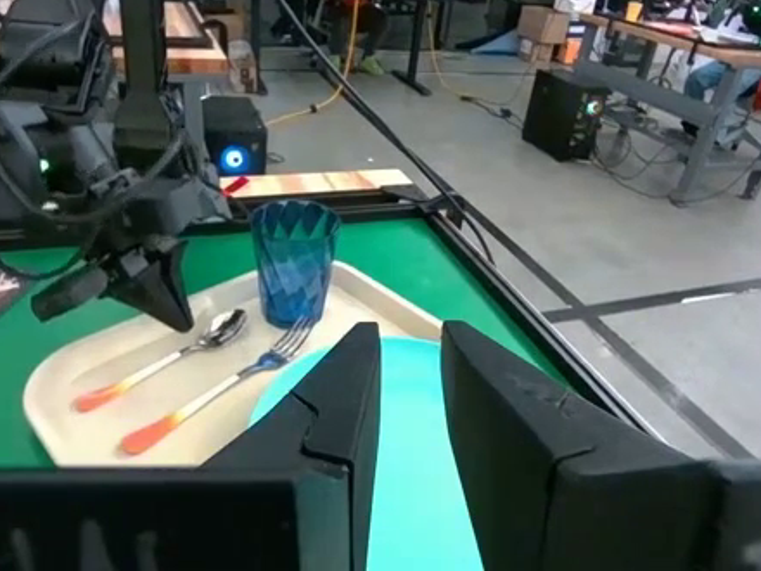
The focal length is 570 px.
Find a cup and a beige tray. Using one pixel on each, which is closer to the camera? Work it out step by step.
Cup: at (296, 225), depth ~ 59.1 cm
Beige tray: at (101, 357), depth ~ 52.1 cm
Depths: 52.1 < 59.1
Closer to the camera: beige tray
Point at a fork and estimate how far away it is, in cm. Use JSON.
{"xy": [158, 426], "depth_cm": 46.4}
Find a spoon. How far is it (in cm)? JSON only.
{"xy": [227, 322], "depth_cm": 57.3}
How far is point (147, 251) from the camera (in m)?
0.48
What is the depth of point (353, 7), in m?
4.20
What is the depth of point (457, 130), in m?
4.00
